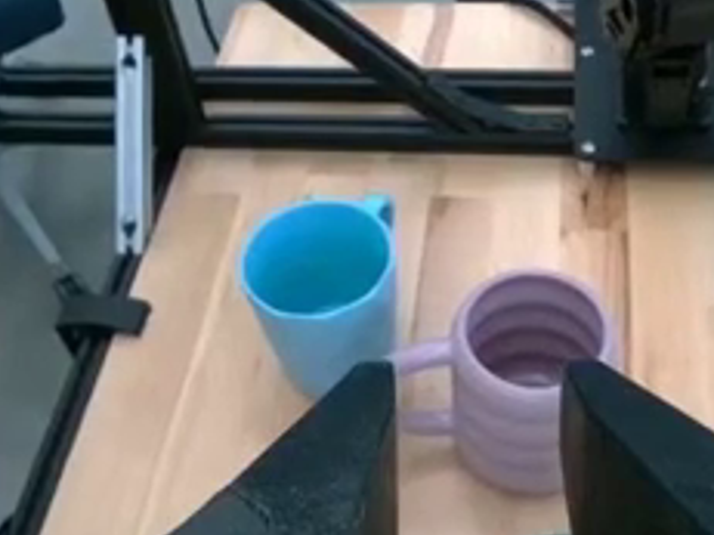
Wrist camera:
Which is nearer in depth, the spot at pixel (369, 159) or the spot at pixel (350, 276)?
the spot at pixel (350, 276)
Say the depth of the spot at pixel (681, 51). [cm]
66.1 centimeters
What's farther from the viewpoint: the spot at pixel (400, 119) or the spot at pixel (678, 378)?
the spot at pixel (400, 119)
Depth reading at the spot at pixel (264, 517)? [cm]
7.1 centimeters
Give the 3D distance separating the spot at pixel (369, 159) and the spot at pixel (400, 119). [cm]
3.8 centimeters
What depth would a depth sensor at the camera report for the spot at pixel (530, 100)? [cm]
76.4 centimeters
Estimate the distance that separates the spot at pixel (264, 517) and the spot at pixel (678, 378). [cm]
56.8 centimeters
